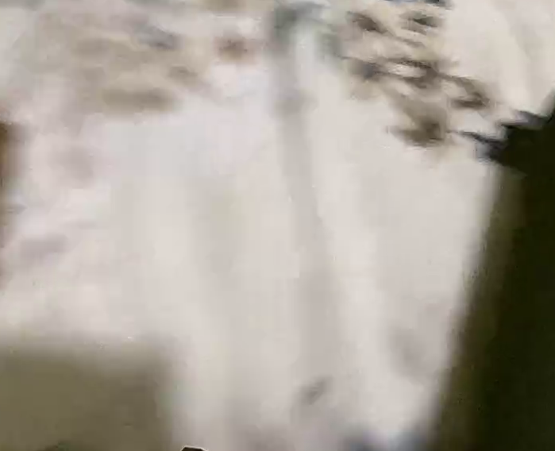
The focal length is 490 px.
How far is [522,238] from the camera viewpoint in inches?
7.02

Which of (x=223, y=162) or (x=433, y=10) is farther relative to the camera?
(x=433, y=10)

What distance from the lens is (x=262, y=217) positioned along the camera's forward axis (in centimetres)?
19.2

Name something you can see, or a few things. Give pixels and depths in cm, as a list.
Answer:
- floral blanket (255, 246): 18.6 cm

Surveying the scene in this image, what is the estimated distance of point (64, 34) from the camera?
0.26 m

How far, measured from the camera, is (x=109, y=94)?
0.23m

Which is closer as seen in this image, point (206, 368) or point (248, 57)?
point (206, 368)

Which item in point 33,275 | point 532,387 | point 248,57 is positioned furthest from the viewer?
point 248,57

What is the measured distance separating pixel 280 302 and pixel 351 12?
17.3cm

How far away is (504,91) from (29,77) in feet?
0.85

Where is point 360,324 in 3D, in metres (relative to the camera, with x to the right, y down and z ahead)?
(0.029, 0.035, 0.170)

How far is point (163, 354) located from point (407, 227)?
105mm

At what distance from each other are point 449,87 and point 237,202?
12.0 centimetres

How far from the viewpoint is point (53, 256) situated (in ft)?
0.62

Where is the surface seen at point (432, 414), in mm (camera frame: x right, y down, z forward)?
(52, 65, 152)

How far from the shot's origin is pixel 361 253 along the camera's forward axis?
7.24 inches

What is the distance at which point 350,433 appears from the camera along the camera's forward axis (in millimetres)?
150

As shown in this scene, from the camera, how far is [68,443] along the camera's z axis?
152mm
